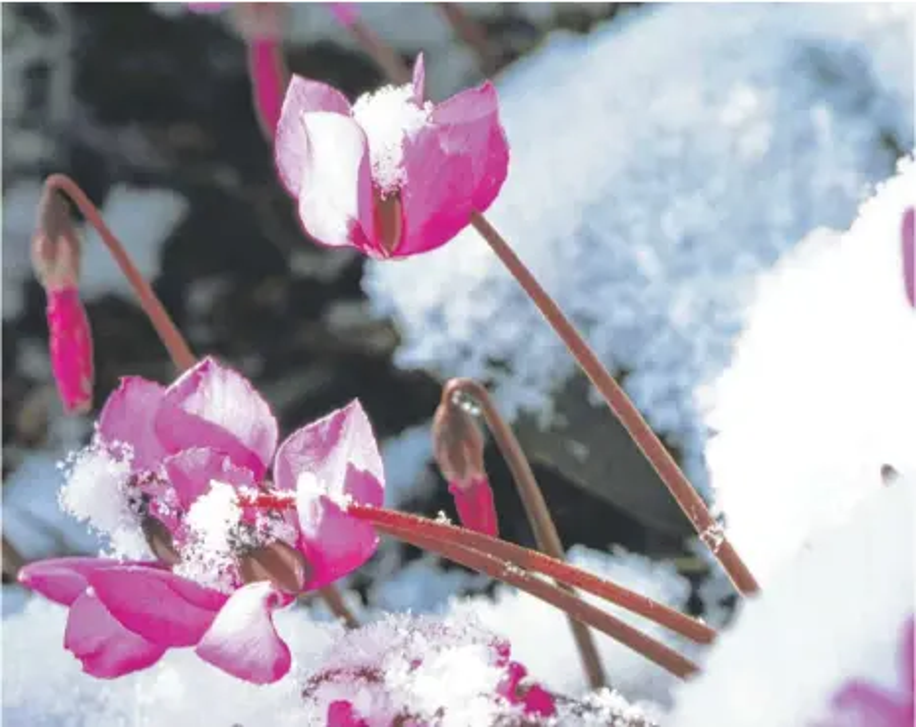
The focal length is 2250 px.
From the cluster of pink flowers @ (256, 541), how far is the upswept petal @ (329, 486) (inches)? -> around 0.4 inches
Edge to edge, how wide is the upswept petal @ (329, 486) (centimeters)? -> around 0.9 centimeters
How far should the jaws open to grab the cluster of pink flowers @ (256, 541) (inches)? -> around 1.2 inches
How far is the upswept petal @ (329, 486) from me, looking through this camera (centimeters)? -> around 19.2 centimeters
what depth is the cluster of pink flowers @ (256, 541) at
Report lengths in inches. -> around 7.4 inches
